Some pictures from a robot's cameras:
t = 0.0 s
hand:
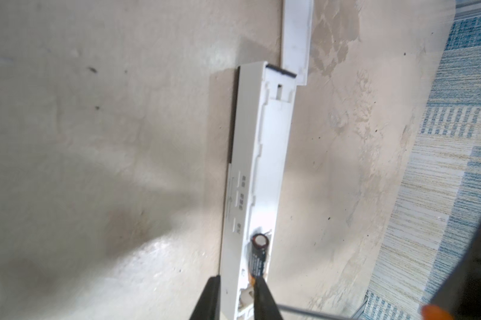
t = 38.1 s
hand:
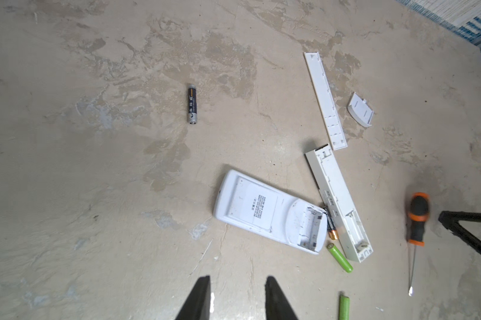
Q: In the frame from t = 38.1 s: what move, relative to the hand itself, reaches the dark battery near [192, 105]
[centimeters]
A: The dark battery near [192, 105] is 4.7 cm to the left, 4.9 cm up and 17.8 cm forward.
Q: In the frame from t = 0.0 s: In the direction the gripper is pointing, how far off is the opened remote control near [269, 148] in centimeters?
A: 4.3 cm in the pointing direction.
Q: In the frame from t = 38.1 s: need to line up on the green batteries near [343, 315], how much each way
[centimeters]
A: Needs 14.0 cm to the right and 18.1 cm down to point at the green batteries near [343, 315].
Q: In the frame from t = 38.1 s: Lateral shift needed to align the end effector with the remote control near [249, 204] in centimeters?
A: Roughly 1.7 cm to the right for the remote control near [249, 204].
